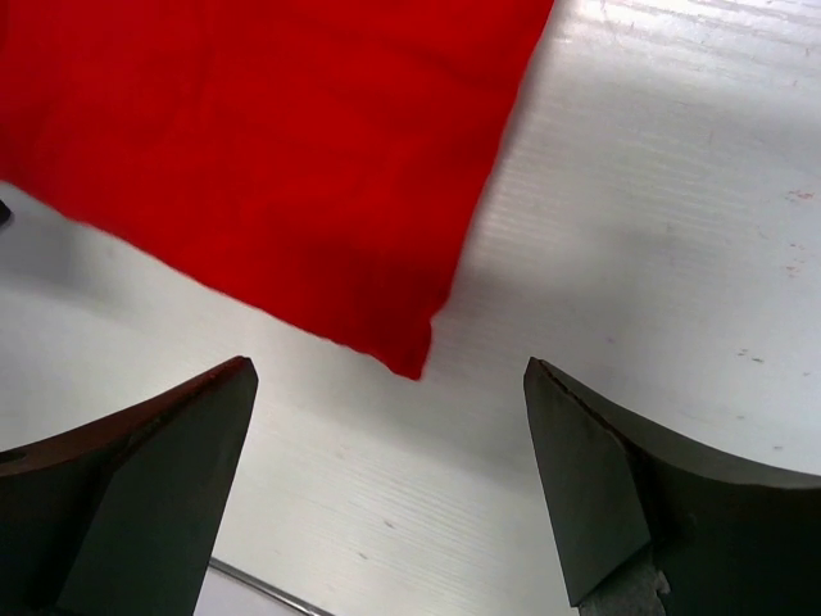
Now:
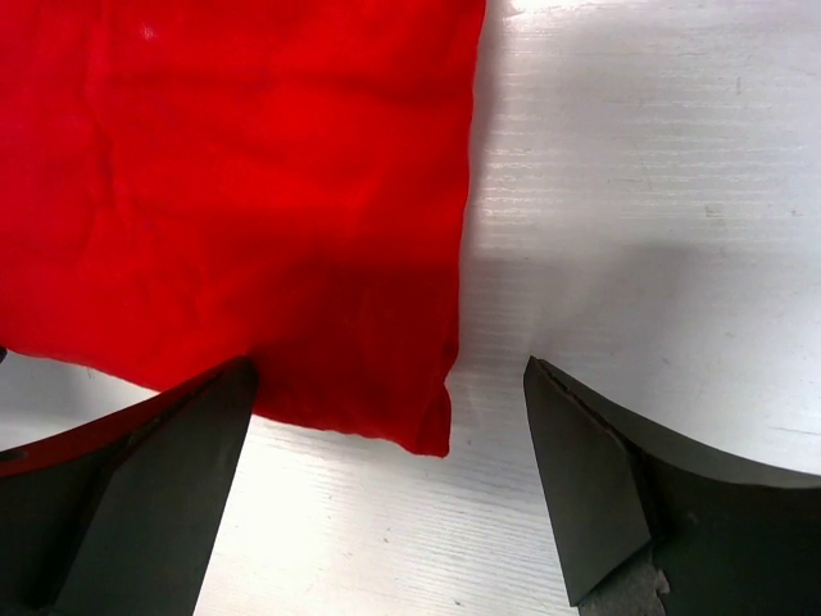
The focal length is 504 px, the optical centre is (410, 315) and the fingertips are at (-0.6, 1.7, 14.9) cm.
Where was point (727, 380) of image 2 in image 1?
[656, 365]
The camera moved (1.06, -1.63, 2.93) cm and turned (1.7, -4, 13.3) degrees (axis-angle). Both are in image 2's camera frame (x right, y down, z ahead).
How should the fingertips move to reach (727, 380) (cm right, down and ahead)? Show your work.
Match in image 1: (656, 365)
Lens distortion: small
With the camera's turn undone = (656, 365) rotated by (-1.7, 4, -13.3) degrees = (708, 318)
Parallax in y = 318 - 380 = -62 px
Pixels from centre = 318 - 315 = 3 px
Depth = (focal length * move down - pixels from centre * move ahead) / parallax = (504 * (-1.63) - 3 * 2.93) / (-62) = (-821.52 - 8.79) / (-62) = -830.31 / (-62) = 13.4 cm
Right of the camera = (x - centre x) * depth / focal length = (727 - 410) * 13.4 / 504 = 8.4 cm
Down from the camera = (y - centre y) * depth / focal length = (380 - 315) * 13.4 / 504 = 1.7 cm
Offset = (right, down, depth) - fingertips = (8.4, 1.7, 13.4) - (-0.6, 1.7, 14.9) = (9.0, 0.0, -1.5) cm
Between the fingers? no
